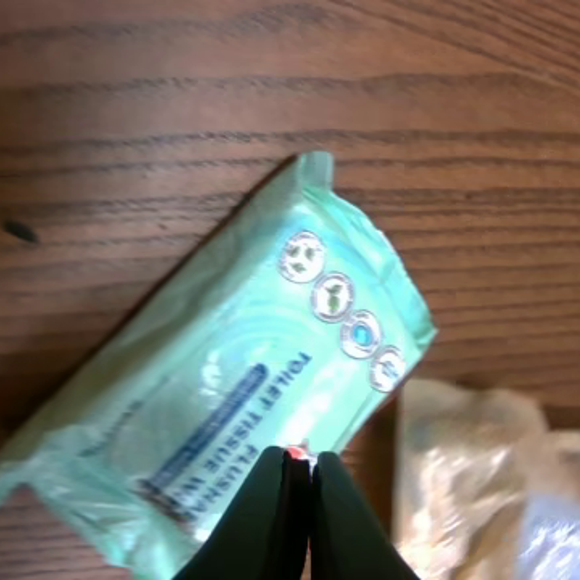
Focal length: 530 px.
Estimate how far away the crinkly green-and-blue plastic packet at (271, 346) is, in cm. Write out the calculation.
Physical size ~ 11.7 cm
Opposite edges: (84, 536), (383, 235)
Apparent size = sqrt((383 - 84)**2 + (536 - 235)**2) = 424 px
Depth = focal length * physical size / apparent size = 530 * 11.7 / 424 = 14.6 cm
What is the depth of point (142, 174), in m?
0.141
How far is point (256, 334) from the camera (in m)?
0.138
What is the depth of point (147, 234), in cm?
14.5
